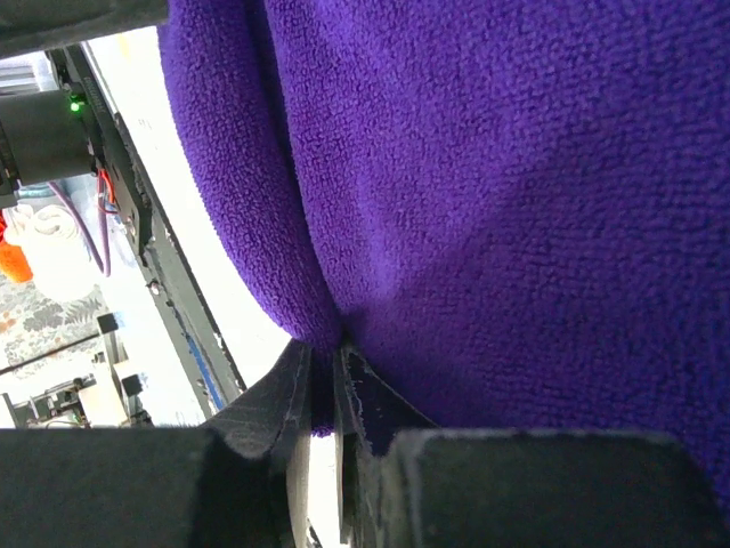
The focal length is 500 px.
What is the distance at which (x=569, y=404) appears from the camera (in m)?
0.077

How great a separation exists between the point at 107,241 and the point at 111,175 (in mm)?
130

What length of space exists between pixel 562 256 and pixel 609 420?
0.080 feet

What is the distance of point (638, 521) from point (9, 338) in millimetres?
2347

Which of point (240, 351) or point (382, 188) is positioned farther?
point (240, 351)

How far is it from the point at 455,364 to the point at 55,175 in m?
0.361

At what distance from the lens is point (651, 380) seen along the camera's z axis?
6.6 centimetres

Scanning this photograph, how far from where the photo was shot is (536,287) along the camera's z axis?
0.076 metres

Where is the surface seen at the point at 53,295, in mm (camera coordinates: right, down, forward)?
(-561, 38, 844)

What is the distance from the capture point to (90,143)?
34.2 centimetres

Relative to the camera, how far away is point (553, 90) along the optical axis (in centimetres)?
6.6

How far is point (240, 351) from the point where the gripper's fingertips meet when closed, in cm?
12.8

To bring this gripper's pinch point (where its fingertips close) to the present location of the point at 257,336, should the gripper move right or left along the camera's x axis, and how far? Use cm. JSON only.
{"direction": "left", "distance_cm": 3.9}

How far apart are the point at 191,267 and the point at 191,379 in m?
0.123

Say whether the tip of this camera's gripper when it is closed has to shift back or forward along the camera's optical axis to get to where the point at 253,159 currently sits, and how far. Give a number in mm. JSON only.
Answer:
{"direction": "back", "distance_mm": 33}

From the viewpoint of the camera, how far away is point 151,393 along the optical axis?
0.632m

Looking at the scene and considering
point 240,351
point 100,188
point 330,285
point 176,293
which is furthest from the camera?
point 100,188

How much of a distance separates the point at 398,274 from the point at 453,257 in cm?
1.7

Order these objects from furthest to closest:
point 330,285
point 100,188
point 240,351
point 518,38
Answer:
1. point 100,188
2. point 240,351
3. point 330,285
4. point 518,38

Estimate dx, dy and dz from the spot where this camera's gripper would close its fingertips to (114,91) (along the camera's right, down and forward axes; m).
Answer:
(-0.150, -0.137, 0.161)

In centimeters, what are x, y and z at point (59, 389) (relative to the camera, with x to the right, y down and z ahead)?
(-161.4, 61.3, 247.9)

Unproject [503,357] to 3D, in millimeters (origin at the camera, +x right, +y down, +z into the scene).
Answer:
(23, 14, 85)

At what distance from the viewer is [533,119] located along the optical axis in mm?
69

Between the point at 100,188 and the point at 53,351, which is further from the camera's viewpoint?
the point at 53,351

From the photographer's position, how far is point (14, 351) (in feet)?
6.122

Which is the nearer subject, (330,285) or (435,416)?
(435,416)

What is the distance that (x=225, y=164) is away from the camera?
116mm
